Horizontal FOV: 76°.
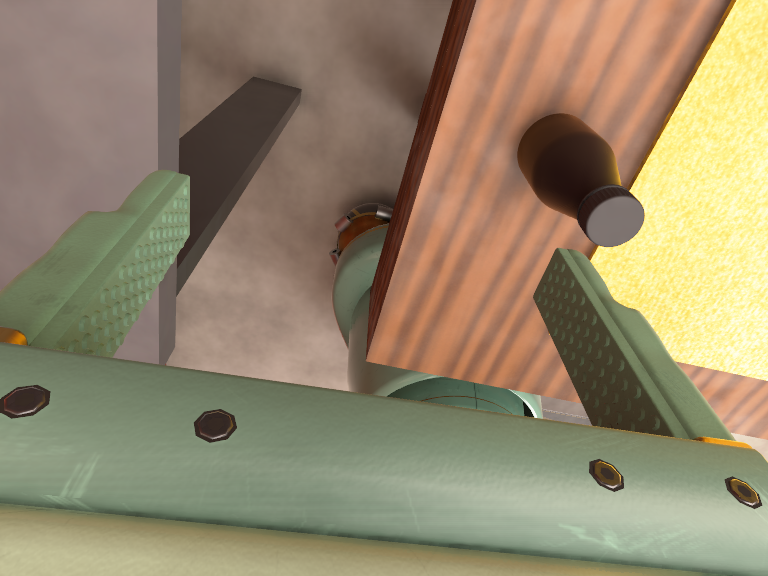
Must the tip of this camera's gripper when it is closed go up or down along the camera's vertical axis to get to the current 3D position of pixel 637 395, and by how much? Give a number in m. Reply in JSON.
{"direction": "down", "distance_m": 0.038}

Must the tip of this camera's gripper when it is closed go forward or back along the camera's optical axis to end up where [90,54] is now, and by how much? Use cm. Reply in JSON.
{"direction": "forward", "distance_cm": 7.1}

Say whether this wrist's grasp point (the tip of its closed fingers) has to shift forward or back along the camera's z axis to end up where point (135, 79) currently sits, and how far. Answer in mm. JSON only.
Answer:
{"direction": "forward", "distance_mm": 77}

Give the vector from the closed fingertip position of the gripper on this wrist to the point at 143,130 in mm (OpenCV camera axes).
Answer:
(-116, -63, 90)

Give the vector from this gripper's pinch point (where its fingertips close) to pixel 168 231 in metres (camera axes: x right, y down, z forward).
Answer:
(-0.052, 0.000, -0.027)

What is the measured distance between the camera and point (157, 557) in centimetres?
4.4

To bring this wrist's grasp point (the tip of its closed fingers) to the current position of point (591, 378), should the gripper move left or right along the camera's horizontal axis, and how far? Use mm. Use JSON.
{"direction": "right", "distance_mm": 54}

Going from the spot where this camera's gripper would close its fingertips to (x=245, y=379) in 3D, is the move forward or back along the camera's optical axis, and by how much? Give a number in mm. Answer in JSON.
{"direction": "back", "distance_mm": 87}

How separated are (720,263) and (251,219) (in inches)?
39.14

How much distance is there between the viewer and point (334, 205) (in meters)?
1.161

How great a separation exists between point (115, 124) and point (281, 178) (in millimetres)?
907

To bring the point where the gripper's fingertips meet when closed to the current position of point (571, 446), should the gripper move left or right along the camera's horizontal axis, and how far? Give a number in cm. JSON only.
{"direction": "right", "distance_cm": 2.8}

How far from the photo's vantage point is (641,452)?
2.76 inches

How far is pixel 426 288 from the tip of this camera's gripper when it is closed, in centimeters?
27.5

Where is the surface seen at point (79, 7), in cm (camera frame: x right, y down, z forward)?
(-13.2, -12.1, 21.3)

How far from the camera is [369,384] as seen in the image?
78.8 cm

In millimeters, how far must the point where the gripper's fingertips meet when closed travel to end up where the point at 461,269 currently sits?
269

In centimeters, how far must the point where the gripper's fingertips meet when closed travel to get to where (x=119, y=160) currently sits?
17.2

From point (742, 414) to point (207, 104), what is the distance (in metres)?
1.047

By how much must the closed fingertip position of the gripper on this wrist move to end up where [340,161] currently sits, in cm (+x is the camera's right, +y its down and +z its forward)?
(-9.5, -26.8, 95.0)
